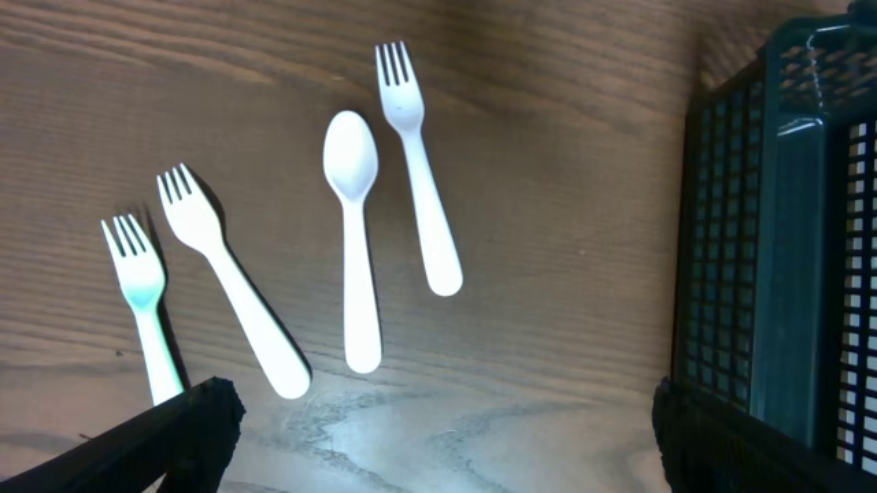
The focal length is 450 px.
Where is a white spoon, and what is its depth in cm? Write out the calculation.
Location: (348, 148)
Edge pixels: (349, 111), (355, 370)
Apparent span = sqrt((355 - 349)^2 + (370 - 111)^2) = 259 px
Actual span ≈ 16.1 cm
Depth = focal length * actual span / apparent span = 450 * 16.1 / 259 = 28.0 cm
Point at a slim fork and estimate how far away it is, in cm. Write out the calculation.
Location: (398, 81)
Edge pixels: (389, 44), (446, 295)
Apparent span = sqrt((446 - 389)^2 + (295 - 44)^2) = 257 px
Actual span ≈ 16.5 cm
Depth = focal length * actual span / apparent span = 450 * 16.5 / 257 = 28.9 cm
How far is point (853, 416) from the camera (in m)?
0.279
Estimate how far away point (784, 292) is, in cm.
29.9
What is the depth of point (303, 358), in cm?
27.7
